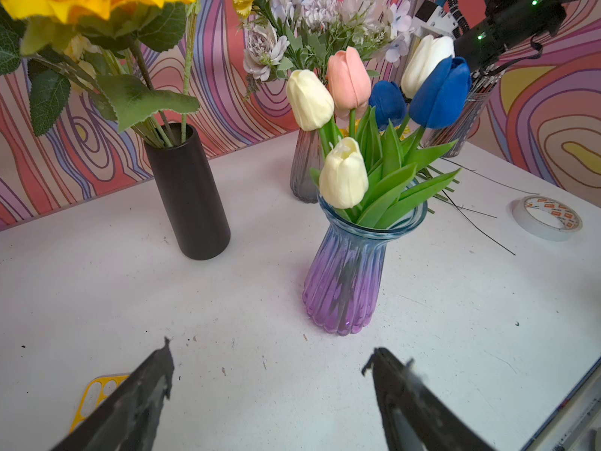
**Question:** how should u move the fingers to reach the pink tulip (side, height, depth)
In centimeters, please. Roughly is fine. Don't use digits.
**Answer:** Six centimetres right / nine centimetres up / seventeen centimetres forward.

**Question:** Am I, at my fingertips, closer than 11 centimetres to the purple vase at (340, 292)?
**Answer:** Nope.

